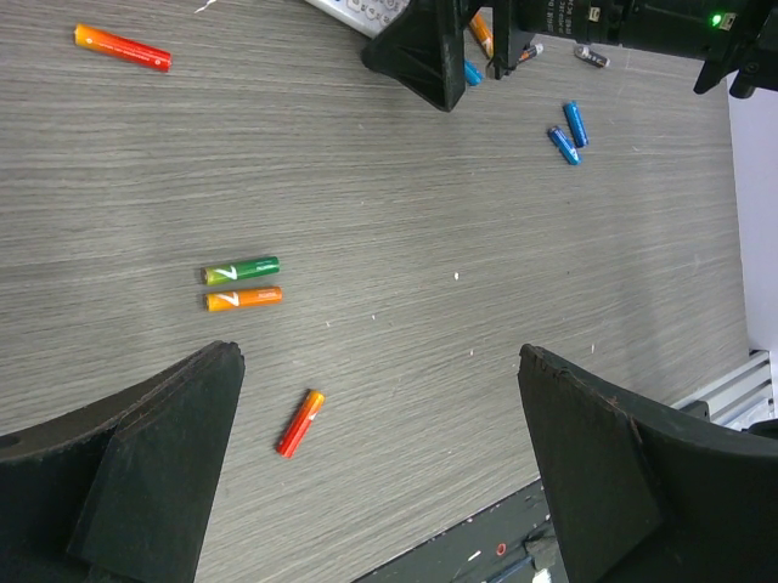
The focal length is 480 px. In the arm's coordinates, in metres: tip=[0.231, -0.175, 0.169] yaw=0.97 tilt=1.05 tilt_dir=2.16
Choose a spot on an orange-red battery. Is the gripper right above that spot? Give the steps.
Orange-red battery: at (314, 400)
Going straight down, the gripper lands at: (238, 338)
Error right in the image ~ 0.044 m
Error up in the image ~ -0.038 m
Image right, in the arm's axes = (cos(yaw), sin(yaw)) = (cos(0.97), sin(0.97)) = (0.565, 0.825)
Image up, in the arm's axes = (-sin(yaw), cos(yaw)) = (-0.825, 0.565)
Move = error right * image right + error up * image up = 0.044 * (0.565, 0.825) + (-0.038) * (-0.825, 0.565) = (0.056, 0.015) m
Target = tip + move = (0.231, -0.175) + (0.056, 0.015) = (0.287, -0.160) m
Distance to move = sqrt(0.056**2 + 0.015**2) = 0.058 m
Lined up (within 0.02 m)? 0.058 >= 0.02, so no
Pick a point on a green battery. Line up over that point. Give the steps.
Green battery: at (220, 273)
Going straight down, the gripper lands at: (238, 338)
Error right in the image ~ -0.013 m
Error up in the image ~ 0.037 m
Image right, in the arm's axes = (cos(yaw), sin(yaw)) = (cos(0.97), sin(0.97)) = (0.565, 0.825)
Image up, in the arm's axes = (-sin(yaw), cos(yaw)) = (-0.825, 0.565)
Move = error right * image right + error up * image up = -0.013 * (0.565, 0.825) + 0.037 * (-0.825, 0.565) = (-0.038, 0.010) m
Target = tip + move = (0.231, -0.175) + (-0.038, 0.010) = (0.193, -0.165) m
Distance to move = sqrt((-0.038)**2 + 0.010**2) = 0.039 m
Lined up before the move (within 0.02 m)? 0.039 >= 0.02, so no
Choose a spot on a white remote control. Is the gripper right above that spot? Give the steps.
White remote control: at (368, 17)
Going straight down, the gripper lands at: (238, 338)
Error right in the image ~ 0.070 m
Error up in the image ~ 0.204 m
Image right, in the arm's axes = (cos(yaw), sin(yaw)) = (cos(0.97), sin(0.97)) = (0.565, 0.825)
Image up, in the arm's axes = (-sin(yaw), cos(yaw)) = (-0.825, 0.565)
Move = error right * image right + error up * image up = 0.070 * (0.565, 0.825) + 0.204 * (-0.825, 0.565) = (-0.129, 0.173) m
Target = tip + move = (0.231, -0.175) + (-0.129, 0.173) = (0.102, -0.002) m
Distance to move = sqrt((-0.129)**2 + 0.173**2) = 0.216 m
Lined up (within 0.02 m)? 0.216 >= 0.02, so no
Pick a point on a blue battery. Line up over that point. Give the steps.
Blue battery: at (571, 108)
Going straight down, the gripper lands at: (238, 338)
Error right in the image ~ 0.295 m
Error up in the image ~ 0.206 m
Image right, in the arm's axes = (cos(yaw), sin(yaw)) = (cos(0.97), sin(0.97)) = (0.565, 0.825)
Image up, in the arm's axes = (-sin(yaw), cos(yaw)) = (-0.825, 0.565)
Move = error right * image right + error up * image up = 0.295 * (0.565, 0.825) + 0.206 * (-0.825, 0.565) = (-0.003, 0.360) m
Target = tip + move = (0.231, -0.175) + (-0.003, 0.360) = (0.228, 0.185) m
Distance to move = sqrt((-0.003)**2 + 0.360**2) = 0.360 m
Lined up before the move (within 0.02 m)? 0.360 >= 0.02, so no
